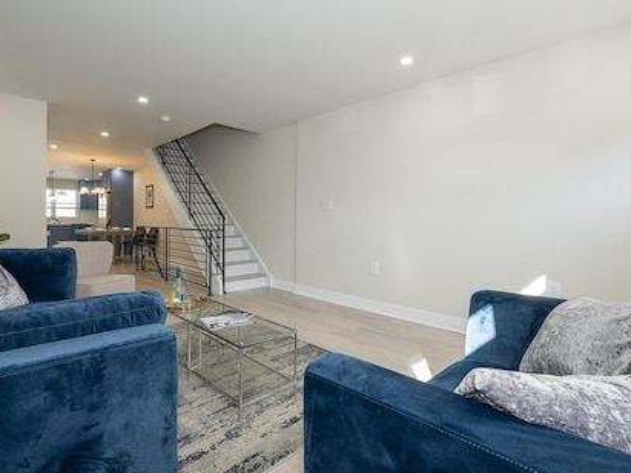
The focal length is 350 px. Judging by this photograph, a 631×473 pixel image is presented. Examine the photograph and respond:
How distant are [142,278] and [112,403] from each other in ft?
17.4

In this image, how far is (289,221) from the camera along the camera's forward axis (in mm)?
5153

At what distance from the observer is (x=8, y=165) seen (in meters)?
3.65

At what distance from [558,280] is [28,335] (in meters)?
3.41

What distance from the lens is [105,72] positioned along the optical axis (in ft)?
10.1

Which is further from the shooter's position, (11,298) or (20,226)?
(20,226)

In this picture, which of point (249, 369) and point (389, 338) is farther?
point (389, 338)

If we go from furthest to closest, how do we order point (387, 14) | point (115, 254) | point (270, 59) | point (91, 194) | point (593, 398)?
point (91, 194) > point (115, 254) > point (270, 59) > point (387, 14) > point (593, 398)

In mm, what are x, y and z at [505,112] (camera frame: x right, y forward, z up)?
(1616, 3165, 1081)

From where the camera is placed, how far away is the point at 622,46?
2659 millimetres

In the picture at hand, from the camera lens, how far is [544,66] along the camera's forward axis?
2958mm

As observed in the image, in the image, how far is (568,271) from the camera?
2.93m

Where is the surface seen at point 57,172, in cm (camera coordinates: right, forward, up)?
(-847, 1053, 209)

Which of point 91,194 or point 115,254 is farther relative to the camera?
point 91,194

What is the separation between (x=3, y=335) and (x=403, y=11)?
270 cm

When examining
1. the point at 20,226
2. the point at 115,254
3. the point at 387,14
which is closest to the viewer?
the point at 387,14

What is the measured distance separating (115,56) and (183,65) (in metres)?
0.55

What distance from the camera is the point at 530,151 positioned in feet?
10.0

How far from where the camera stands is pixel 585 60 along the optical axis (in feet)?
9.15

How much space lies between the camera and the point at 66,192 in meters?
11.0

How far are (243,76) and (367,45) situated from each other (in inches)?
48.0

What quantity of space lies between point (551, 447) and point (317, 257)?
413cm

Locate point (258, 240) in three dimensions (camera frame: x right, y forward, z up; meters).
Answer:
(-0.99, 5.69, -0.05)
